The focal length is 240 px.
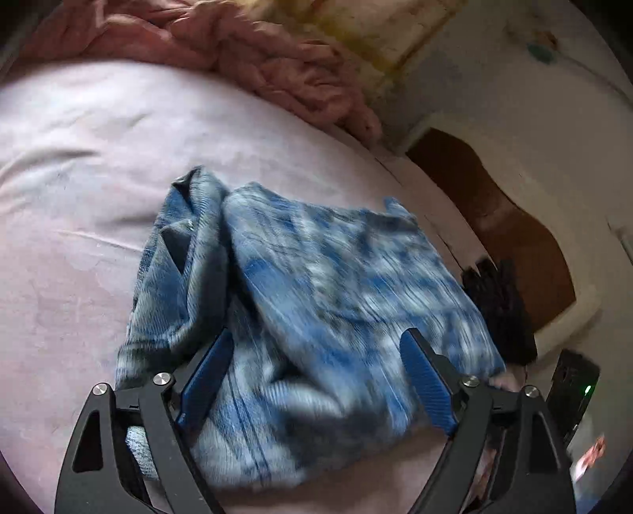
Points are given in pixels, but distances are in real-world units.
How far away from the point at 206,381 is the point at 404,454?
0.543ft

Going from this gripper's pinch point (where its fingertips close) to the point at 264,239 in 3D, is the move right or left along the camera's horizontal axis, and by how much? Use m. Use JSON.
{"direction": "left", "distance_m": 0.026}

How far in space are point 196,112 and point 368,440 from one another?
415 millimetres

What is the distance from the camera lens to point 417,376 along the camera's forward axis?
0.089 metres

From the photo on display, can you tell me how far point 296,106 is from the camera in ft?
1.816

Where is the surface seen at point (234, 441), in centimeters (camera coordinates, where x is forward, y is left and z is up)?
(7.4, 3.2, -7.1)

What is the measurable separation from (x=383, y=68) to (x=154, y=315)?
50.95 inches

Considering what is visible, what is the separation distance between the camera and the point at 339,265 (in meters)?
0.150

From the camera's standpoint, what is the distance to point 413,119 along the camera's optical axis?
4.186ft

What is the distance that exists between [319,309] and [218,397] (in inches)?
2.43

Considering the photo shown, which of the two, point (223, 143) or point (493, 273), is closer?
point (223, 143)

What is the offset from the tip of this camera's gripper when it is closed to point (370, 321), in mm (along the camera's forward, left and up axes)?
(2, -32, 2)

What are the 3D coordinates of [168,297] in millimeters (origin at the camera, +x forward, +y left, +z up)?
(93, 65, -15)

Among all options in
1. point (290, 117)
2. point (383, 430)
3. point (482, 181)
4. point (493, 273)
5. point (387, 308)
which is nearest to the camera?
point (383, 430)

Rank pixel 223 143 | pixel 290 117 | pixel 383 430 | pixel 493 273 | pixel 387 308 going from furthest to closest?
pixel 290 117, pixel 493 273, pixel 223 143, pixel 387 308, pixel 383 430

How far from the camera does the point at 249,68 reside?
467 mm

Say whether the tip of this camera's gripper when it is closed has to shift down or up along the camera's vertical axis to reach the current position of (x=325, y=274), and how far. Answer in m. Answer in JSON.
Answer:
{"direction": "up", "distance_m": 0.029}

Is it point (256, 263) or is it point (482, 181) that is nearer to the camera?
point (256, 263)

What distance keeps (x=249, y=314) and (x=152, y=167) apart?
16.0cm

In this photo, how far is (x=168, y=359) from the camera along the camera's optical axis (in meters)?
0.083

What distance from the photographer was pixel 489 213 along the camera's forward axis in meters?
0.915

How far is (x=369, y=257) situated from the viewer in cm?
19.0

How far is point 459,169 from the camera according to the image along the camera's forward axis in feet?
3.510

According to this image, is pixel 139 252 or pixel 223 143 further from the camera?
pixel 223 143

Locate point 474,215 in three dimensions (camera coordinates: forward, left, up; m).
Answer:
(0.975, -0.766, 0.229)

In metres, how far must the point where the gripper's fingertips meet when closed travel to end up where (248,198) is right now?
0.084

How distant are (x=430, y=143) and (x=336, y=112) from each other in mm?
934
